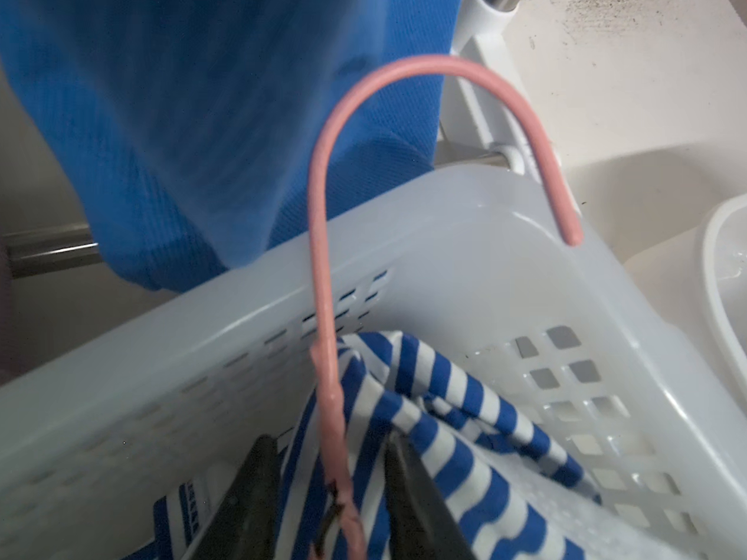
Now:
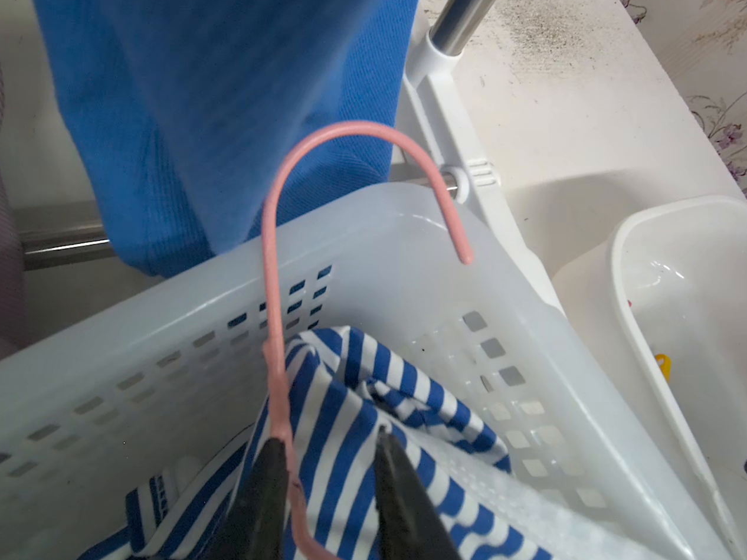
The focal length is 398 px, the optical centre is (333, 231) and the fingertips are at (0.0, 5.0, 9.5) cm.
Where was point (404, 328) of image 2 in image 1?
[469, 338]
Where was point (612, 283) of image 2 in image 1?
[702, 278]
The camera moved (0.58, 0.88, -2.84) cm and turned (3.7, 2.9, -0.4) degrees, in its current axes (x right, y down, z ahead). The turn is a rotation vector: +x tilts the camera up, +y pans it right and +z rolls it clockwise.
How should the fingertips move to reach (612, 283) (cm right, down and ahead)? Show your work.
Match in image 1: (702, 278)
Lens distortion: small
Without the rotation = (702, 278) rotated by (-3.7, -2.9, 0.4) degrees = (669, 304)
Shift in x = 669 - 612 = 57 px
Pixels from centre = 669 - 333 = 336 px
Depth = (focal length · move right - pixels from centre · move ahead) / shift = (398 · 0.58 - 336 · (-2.84)) / 57 = (230.84 - (-954.24)) / 57 = 1185.08 / 57 = 20.8 cm
Right of the camera ≈ 14.7 cm
Down from the camera ≈ 2.5 cm
From the fingertips = (right, down, depth) - fingertips = (14.7, 2.5, 20.8) - (0.0, 5.0, 9.5) = (14.7, -2.5, 11.3) cm
Between the fingers? no
